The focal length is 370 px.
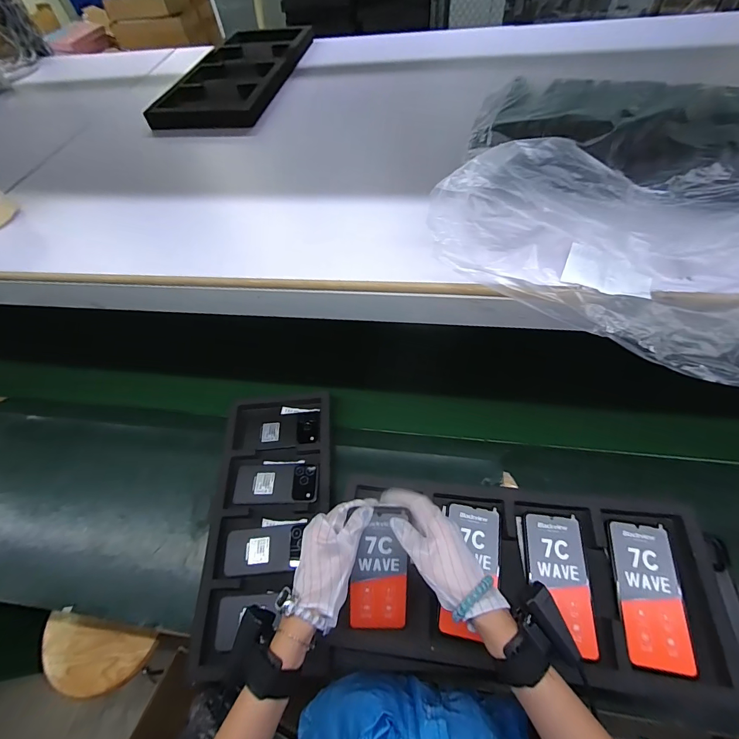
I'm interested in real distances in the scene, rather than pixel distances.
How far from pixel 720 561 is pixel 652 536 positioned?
21.9cm

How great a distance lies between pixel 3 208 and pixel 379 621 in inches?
33.51

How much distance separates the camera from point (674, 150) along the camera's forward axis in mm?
425

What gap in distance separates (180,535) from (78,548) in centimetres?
18.6

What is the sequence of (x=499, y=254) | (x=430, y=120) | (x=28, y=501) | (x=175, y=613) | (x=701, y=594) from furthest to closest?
1. (x=430, y=120)
2. (x=28, y=501)
3. (x=175, y=613)
4. (x=701, y=594)
5. (x=499, y=254)

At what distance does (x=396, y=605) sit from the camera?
1.557 ft

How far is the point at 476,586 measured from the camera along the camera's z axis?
0.377 metres

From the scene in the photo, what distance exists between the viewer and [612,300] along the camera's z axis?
0.377 metres

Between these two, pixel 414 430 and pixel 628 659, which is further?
pixel 414 430

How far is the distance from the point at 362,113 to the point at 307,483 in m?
0.833

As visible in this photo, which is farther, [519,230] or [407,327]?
[407,327]

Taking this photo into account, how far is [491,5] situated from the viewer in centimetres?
151.5

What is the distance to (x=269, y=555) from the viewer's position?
657 mm

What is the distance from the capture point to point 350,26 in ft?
5.897

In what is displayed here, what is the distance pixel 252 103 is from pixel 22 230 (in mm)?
463

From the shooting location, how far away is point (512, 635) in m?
0.356

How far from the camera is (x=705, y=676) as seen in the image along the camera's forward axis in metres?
0.439

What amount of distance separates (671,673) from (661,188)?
55.9 cm

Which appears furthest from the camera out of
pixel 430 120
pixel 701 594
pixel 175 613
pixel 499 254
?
pixel 430 120

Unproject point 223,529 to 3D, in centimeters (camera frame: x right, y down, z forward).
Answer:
(-26.4, 29.1, 67.6)

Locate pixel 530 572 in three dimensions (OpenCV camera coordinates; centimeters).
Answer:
(21.8, 27.4, 50.4)

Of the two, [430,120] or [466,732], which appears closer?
[466,732]

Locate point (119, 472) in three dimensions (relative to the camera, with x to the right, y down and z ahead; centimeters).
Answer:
(-54.4, 22.4, 81.1)
